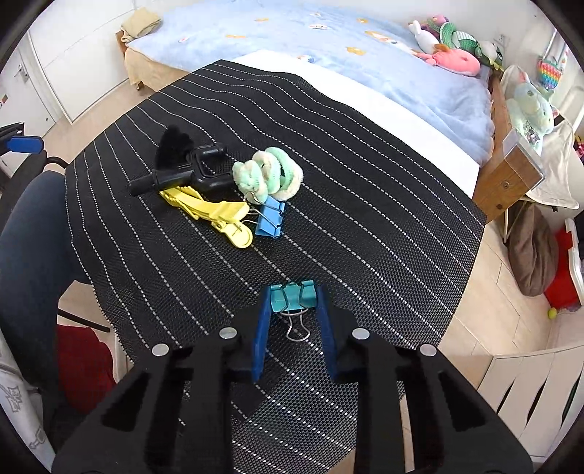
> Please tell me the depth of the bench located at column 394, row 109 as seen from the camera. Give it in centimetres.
Maybe 22.3 centimetres.
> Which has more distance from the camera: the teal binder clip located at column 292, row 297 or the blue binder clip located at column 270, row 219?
It would be the blue binder clip.
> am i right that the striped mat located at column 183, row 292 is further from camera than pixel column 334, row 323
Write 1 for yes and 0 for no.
1
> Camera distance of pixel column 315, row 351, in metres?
0.118 metres, roughly.
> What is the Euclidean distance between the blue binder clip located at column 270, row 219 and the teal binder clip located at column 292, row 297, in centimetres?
I get 5.2 centimetres.
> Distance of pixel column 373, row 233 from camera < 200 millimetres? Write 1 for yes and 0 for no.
1
